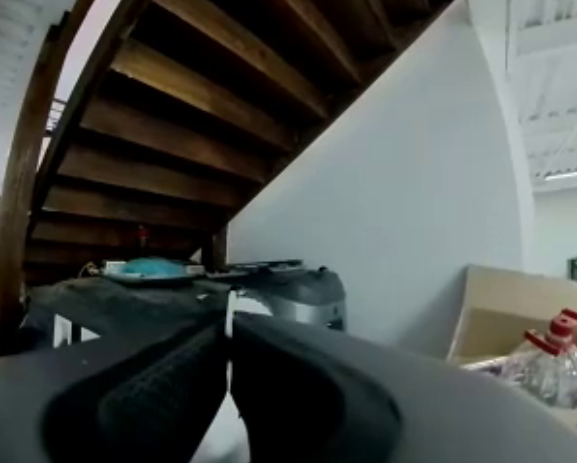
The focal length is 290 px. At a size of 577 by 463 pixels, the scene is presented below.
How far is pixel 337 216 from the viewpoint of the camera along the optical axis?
1635 millimetres

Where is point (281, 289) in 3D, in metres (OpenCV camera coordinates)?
(-0.024, 0.225, 1.150)

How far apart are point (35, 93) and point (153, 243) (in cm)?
117.6

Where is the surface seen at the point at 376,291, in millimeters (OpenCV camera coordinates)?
(452, 312, 1529)

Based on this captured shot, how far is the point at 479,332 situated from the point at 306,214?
3.410 feet

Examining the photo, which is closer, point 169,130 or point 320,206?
point 169,130

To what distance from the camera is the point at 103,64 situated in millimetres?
720

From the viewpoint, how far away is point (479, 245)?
1.311 metres

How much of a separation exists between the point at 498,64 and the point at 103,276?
2.289m

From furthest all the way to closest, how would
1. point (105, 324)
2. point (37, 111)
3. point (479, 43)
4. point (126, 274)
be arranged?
point (479, 43) → point (37, 111) → point (126, 274) → point (105, 324)

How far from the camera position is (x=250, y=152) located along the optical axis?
1.663m

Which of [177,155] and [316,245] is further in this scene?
[316,245]

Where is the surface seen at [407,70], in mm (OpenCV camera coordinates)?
(683, -843, 1422)

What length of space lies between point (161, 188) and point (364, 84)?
4.101 feet

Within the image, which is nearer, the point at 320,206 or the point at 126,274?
the point at 126,274

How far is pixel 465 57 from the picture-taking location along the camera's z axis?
129.3 centimetres

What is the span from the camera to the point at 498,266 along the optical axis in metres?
1.267

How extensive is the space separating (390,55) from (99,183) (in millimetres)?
1652

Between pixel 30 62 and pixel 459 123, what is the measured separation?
2.978 meters

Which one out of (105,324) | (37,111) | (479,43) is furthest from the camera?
(479,43)

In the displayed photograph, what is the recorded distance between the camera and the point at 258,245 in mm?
1910

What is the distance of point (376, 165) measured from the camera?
5.013 feet

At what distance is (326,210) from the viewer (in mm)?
1671
